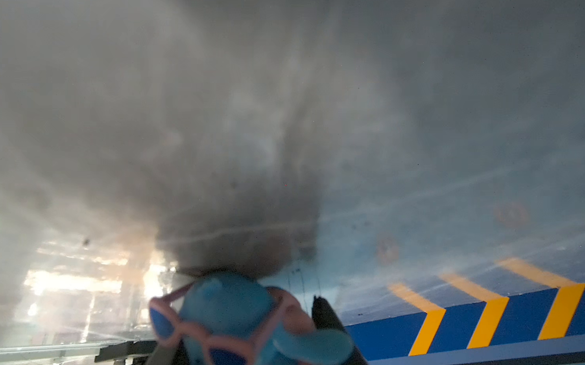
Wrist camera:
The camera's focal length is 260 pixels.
- the blue creature at 232,311 z-depth (m): 0.064
- the spot at 293,327 distance to camera (m): 0.072
- the spot at 138,117 observed depth (m): 0.024
- camera distance the spot at 105,322 minus the spot at 354,246 (m): 0.040
- camera range to the spot at 486,348 (m): 0.435
- the spot at 280,336 / the blue creature at 232,311 distance (m): 0.014
- camera range to the spot at 280,336 (m): 0.069
- the spot at 138,117 to the spot at 486,348 straight line (m): 0.548
